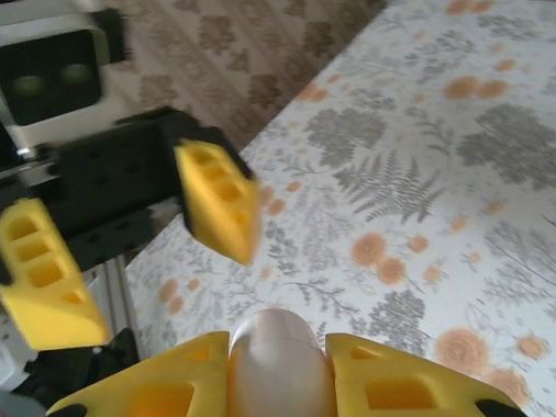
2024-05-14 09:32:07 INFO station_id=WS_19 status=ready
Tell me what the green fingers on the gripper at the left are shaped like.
The fingers on the left gripper are yellow, not green, and they are chunky and tapered with recessed slots.

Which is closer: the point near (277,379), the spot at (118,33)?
Of the point near (277,379) and the spot at (118,33), the lower depth value goes to the point near (277,379).

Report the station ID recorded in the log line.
The station ID is WS_19.

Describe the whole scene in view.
A gripper's yellow fingers hold a pale, rounded object at the bottom of the view, above a light surface covered in a floral print. On the left is another black and white robotic gripper with yellow fingers. Brown patterned wallpaper or fabric is visible behind it at the top.

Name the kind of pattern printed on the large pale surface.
Floral and leafy print

